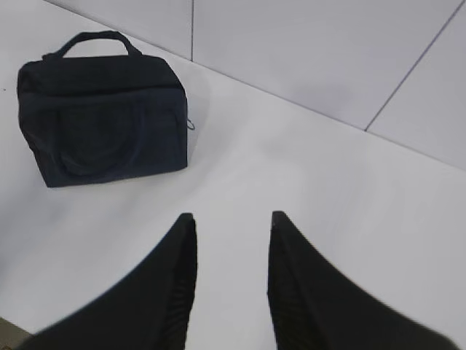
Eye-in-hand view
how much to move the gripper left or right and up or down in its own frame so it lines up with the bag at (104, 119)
6.7 inches left; 3.2 inches down
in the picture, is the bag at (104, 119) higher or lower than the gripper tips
higher
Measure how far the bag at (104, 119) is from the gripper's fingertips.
roughly 16.9 inches
